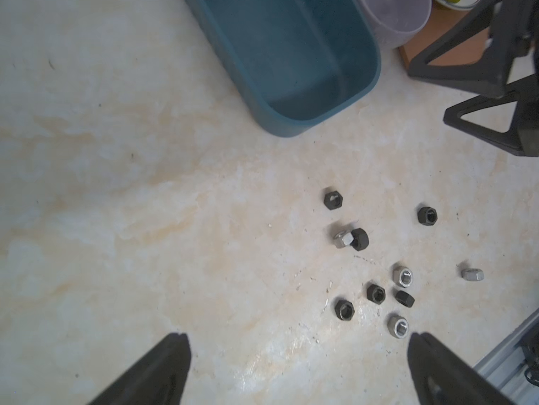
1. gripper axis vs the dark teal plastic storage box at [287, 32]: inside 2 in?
no
